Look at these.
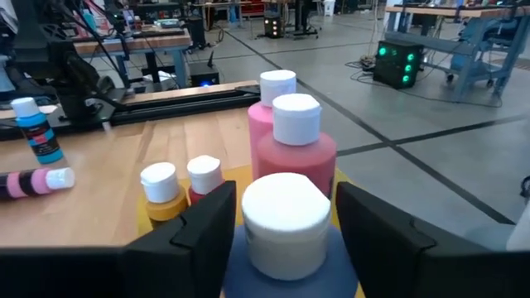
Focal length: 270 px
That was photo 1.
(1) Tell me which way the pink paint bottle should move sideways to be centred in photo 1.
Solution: Right.
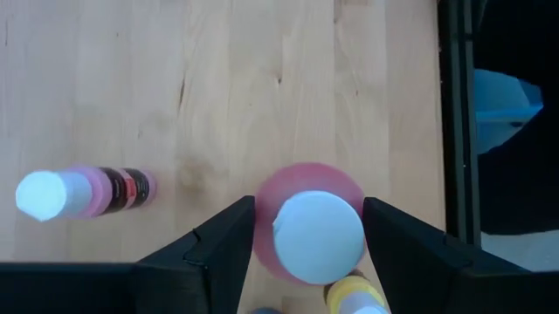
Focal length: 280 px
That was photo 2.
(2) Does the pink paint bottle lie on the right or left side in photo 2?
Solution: Left.
